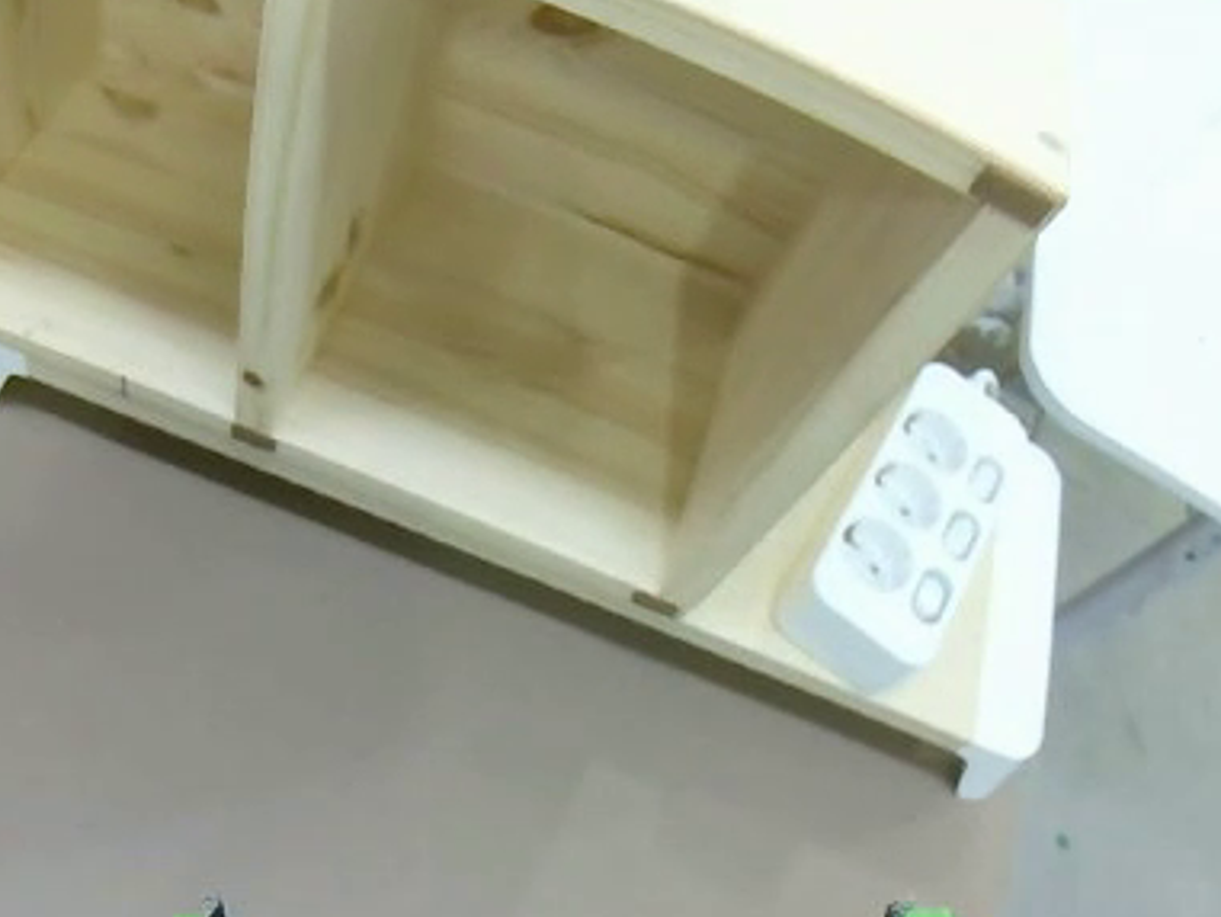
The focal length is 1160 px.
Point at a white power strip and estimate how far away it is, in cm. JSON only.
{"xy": [870, 601], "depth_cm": 50.1}
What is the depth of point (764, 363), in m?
0.480
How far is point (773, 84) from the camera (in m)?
0.263
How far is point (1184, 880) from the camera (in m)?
1.690
